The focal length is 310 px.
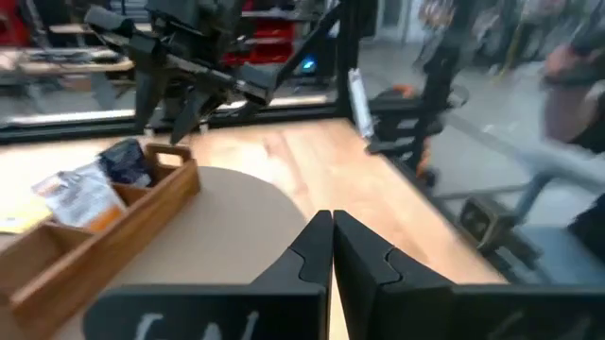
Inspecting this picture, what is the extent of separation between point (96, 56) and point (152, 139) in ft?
5.211

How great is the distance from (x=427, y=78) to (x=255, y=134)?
0.439 meters

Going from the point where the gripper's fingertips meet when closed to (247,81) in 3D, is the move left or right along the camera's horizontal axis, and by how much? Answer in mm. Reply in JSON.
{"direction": "left", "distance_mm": 66}

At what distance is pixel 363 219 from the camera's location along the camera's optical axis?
1.253 feet

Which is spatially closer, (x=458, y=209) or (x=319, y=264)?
(x=319, y=264)

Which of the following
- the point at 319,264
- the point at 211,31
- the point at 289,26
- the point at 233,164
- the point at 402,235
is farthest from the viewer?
the point at 289,26

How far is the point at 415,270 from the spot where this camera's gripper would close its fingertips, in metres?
0.048

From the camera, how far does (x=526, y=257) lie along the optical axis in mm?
289

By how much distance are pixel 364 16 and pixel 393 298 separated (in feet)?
2.105

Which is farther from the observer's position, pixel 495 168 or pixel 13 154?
pixel 495 168

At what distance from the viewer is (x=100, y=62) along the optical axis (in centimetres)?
165.1

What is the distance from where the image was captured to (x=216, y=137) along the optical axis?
0.606 metres

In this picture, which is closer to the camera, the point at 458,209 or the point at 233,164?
the point at 458,209

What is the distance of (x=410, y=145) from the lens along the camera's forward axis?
756mm

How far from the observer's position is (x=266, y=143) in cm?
58.4

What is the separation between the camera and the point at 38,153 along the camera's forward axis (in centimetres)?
54.1

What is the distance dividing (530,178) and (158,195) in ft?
7.887

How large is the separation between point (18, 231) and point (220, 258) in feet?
0.806

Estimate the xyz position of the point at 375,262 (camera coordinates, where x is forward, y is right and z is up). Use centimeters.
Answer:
(6.8, 1.6, -2.0)

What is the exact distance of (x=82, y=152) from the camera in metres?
0.546

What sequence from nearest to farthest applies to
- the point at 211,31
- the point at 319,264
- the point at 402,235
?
1. the point at 319,264
2. the point at 211,31
3. the point at 402,235

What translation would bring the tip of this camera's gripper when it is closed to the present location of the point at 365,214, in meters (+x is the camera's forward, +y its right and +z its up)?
(0.280, 0.067, -0.034)

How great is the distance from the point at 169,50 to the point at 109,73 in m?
1.702

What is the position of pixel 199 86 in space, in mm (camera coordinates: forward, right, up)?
(294, -101, 84)

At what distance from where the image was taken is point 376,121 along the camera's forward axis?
2.324ft

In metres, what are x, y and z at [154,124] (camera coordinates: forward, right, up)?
(0.605, -0.299, 0.097)

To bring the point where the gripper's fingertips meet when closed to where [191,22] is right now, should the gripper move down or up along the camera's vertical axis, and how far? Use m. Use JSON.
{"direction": "up", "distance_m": 0.147}
